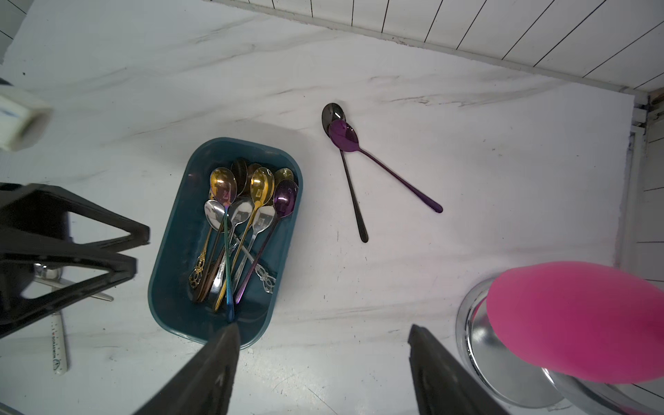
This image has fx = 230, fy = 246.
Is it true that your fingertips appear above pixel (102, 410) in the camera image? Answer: Yes.
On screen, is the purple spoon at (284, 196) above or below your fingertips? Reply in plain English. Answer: In the photo, the purple spoon at (284, 196) is above the fingertips.
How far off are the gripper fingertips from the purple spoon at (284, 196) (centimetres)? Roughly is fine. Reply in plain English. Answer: From the end effector fingertips to the purple spoon at (284, 196) it is 25 cm.
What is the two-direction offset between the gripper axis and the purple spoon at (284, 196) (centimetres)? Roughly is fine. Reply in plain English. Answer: The alignment correction needed for the purple spoon at (284, 196) in the gripper's frame is 6 cm left and 5 cm down.
